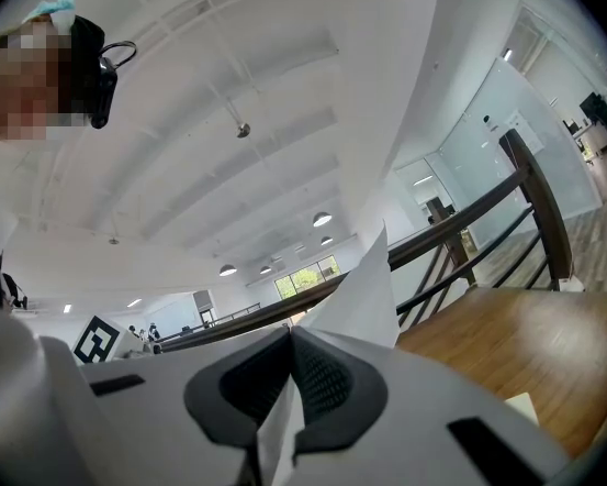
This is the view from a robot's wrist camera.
Which one is less deep in the scene, the spot at <199, 253> or the spot at <178, 287>? Answer: spot at <178, 287>
depth of the spot at <156, 168>
(Unit: metres) Digits only. Answer: 2.11
I'd like the distance from the camera to the spot at <323, 125>. (Unit: metres) Digits only. Answer: 3.01
Along the viewing direction, how far away is the spot at <361, 145>, in metres? Digits only. Answer: 2.78
Calculate the distance from the spot at <298, 266> to the spot at <199, 253>. (Unit: metres) Digits only. Answer: 3.68
What's the distance between the spot at <156, 168> and the spot at <361, 145>, in metres? Digits only. Answer: 3.69
what is distance between the spot at <210, 263> and the spot at <178, 287>
(Unit: metres) Digits only. Answer: 1.56
